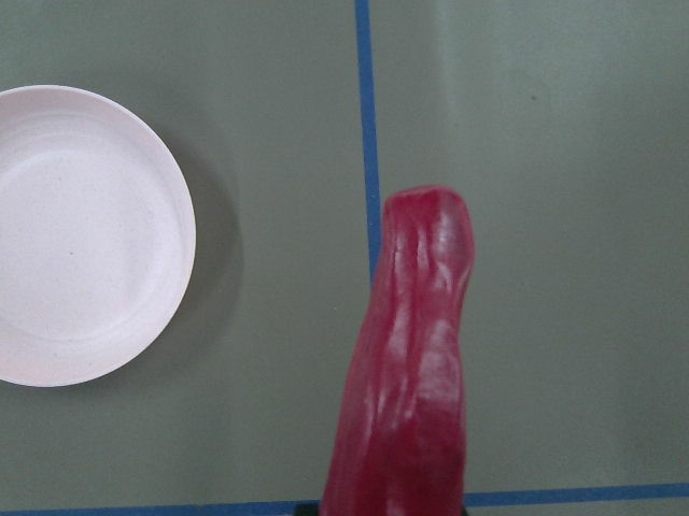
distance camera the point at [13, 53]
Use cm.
36.4 cm
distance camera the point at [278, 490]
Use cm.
35.9 cm
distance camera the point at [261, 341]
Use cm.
36.1 cm
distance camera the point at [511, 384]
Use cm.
36.1 cm
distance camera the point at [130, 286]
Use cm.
35.6 cm
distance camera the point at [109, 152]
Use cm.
35.7 cm
